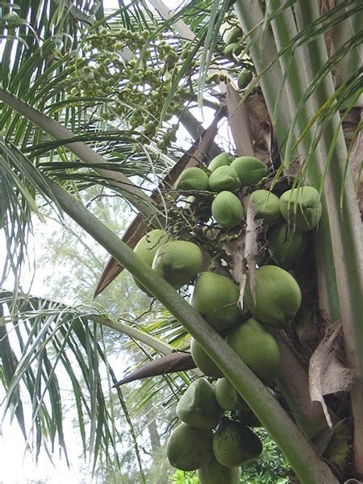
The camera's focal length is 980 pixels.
**Question:** The fibrous husk located at [328, 373]: how wide?
**Answer:** 16 centimetres

**Question:** The coconut bunch located at [219, 300]: how wide?
**Answer:** 61 centimetres

**Question:** How long is the fibrous husk located at [328, 373] physically?
**Answer:** 35 centimetres

**Question:** Is it the green coconut located at [256, 348] or the coconut bunch located at [219, 300] that's larger?
**Answer:** The coconut bunch

